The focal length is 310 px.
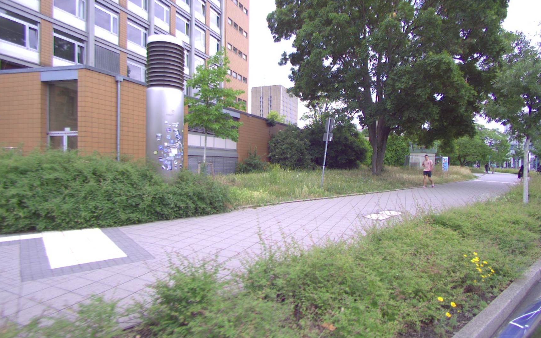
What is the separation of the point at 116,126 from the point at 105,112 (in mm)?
779

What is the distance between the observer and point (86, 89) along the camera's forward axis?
42.7 ft

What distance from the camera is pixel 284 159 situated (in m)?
27.8

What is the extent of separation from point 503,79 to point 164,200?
9195 millimetres

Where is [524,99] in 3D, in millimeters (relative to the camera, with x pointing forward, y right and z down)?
(8705, 6945, -1838)

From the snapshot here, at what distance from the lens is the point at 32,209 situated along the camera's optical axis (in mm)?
5665

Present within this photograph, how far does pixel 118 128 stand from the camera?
47.1 feet

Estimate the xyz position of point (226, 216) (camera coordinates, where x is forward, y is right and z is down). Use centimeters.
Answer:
(752, -106, 110)

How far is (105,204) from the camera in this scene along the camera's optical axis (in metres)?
6.34

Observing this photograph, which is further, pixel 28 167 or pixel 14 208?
pixel 28 167

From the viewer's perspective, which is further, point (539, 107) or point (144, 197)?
point (539, 107)

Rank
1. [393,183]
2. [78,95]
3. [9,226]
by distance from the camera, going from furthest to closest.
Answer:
1. [393,183]
2. [78,95]
3. [9,226]

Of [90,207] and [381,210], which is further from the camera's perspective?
[381,210]

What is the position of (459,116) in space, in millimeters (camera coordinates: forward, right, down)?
(21547, 12842, -3423)

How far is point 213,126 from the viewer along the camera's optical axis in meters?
11.2

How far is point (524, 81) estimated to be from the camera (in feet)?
26.5

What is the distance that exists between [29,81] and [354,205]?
14676 mm

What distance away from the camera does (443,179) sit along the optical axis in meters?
22.1

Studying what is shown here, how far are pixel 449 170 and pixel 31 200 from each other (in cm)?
3058

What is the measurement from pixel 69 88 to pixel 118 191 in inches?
444

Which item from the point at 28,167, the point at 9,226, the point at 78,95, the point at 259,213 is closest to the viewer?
the point at 9,226

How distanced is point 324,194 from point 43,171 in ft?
28.0

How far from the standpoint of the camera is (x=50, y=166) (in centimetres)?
633
